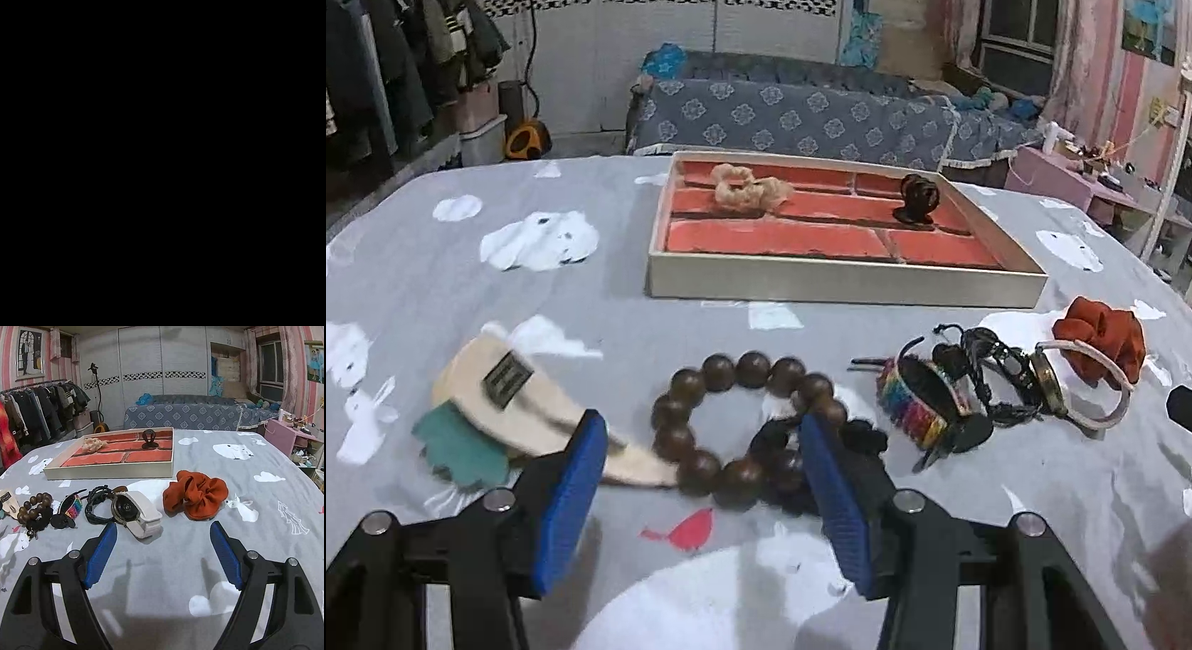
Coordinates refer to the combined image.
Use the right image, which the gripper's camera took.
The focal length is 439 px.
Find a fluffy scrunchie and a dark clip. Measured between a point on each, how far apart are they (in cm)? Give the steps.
Fluffy scrunchie: pixel (747, 188), depth ≈ 43.1 cm
Dark clip: pixel (918, 198), depth ≈ 41.2 cm
Offset in the image plane ≈ 18.2 cm
Depth offset = 43.1 − 41.2 = 1.9 cm
Total distance = √(offset in the image plane² + depth offset²) = √(18.2² + 1.9²) = 18.3 cm
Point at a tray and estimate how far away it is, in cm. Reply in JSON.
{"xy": [843, 284], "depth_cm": 29.9}
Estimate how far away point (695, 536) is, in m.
0.17
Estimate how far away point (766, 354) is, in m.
0.27
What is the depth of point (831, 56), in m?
3.16
